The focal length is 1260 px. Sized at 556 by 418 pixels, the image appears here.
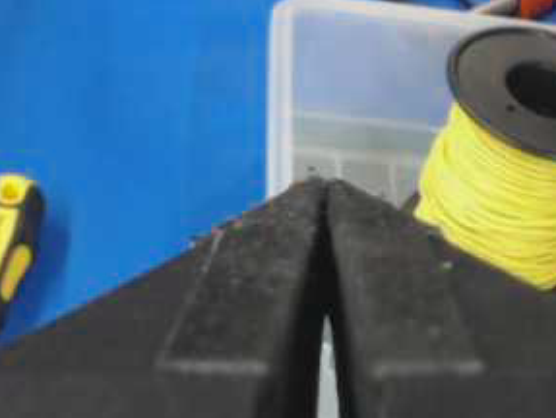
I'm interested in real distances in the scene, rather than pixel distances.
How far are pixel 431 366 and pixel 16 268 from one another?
14.63 inches

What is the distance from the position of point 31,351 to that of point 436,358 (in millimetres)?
33

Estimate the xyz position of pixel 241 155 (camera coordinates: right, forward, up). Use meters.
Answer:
(-0.016, 0.541, 0.023)

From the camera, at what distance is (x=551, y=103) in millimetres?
472

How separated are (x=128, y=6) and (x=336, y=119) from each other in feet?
0.413

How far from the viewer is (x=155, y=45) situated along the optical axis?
58.8cm

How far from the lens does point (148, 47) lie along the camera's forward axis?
586 millimetres

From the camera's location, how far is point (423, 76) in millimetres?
536

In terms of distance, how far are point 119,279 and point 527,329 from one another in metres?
0.383

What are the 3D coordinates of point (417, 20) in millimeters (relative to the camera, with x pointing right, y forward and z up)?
(58, 517, 78)

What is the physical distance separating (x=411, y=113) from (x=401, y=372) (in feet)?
1.514

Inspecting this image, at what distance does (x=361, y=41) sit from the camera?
0.524m

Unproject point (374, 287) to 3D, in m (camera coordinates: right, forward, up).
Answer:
(0.009, 0.120, -0.007)

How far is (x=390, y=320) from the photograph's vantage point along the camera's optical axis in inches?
4.36

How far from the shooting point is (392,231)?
13.6 centimetres

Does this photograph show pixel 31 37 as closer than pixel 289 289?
No

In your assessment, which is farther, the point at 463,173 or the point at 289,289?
the point at 463,173

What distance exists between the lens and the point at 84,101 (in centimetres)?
55.2

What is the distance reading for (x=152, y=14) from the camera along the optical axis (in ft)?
1.986

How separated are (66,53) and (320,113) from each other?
0.120 meters

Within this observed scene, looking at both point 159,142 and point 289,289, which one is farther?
point 159,142
